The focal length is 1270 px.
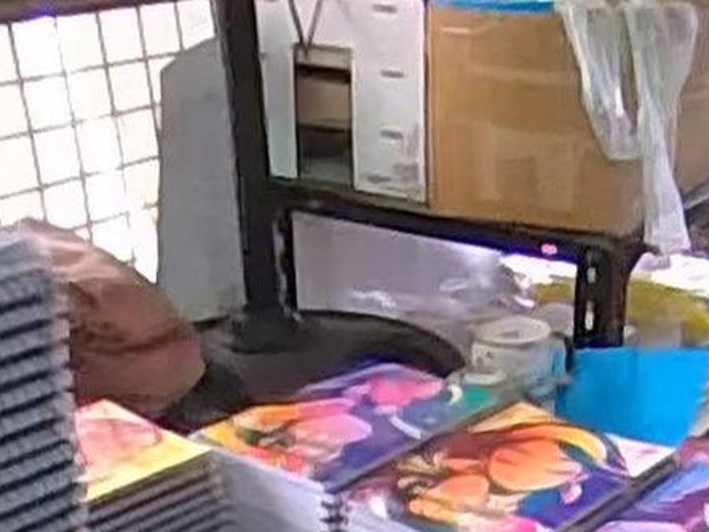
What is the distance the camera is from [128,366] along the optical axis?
118.8 cm

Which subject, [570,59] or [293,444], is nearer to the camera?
[293,444]

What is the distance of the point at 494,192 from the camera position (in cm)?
132.1

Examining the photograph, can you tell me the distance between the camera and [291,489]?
0.914 m

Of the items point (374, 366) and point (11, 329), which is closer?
point (11, 329)

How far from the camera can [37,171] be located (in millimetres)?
1376

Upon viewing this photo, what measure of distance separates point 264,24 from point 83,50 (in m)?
0.191

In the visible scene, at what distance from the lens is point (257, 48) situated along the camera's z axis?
1.475 metres

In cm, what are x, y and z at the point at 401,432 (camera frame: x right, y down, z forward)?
(3.6, 12.9, 98.4)

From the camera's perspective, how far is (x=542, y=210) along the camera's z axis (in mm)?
1289

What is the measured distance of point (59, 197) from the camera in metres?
1.401

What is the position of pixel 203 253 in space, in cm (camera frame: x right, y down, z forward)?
(-18.8, -1.4, 165.7)

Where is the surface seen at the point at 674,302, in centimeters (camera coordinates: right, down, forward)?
(41.0, 4.5, 160.4)

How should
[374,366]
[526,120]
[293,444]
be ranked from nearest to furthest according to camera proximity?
1. [293,444]
2. [374,366]
3. [526,120]

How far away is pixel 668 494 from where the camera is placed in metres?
0.838

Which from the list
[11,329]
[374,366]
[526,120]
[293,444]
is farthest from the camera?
[526,120]

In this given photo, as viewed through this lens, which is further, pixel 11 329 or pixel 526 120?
pixel 526 120

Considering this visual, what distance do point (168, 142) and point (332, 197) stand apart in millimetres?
210

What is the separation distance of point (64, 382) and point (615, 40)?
76.1 cm

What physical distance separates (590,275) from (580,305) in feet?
0.175

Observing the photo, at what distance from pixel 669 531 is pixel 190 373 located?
22.08 inches

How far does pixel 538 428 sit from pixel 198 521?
0.866ft

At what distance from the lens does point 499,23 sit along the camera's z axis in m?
1.223
